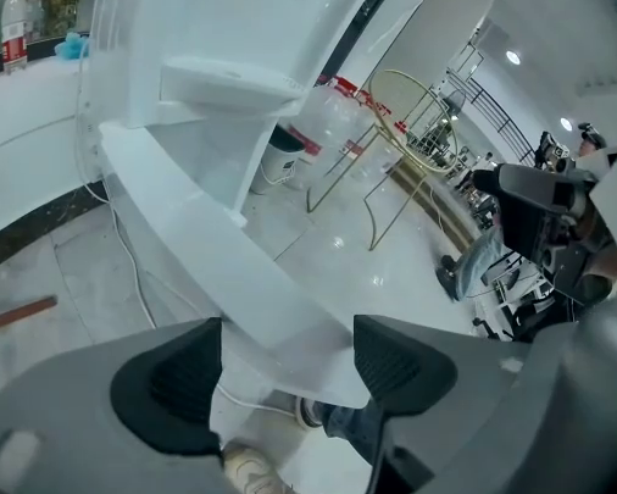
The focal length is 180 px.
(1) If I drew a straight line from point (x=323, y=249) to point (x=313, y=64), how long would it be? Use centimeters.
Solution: 61.5 cm.
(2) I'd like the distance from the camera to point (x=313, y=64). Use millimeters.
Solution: 219 mm.
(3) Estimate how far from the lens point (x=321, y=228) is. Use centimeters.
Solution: 81.3 cm.
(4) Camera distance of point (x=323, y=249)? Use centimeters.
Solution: 75.0 cm.
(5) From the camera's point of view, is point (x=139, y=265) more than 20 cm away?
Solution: Yes.
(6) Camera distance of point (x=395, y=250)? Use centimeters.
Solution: 107.8 cm.
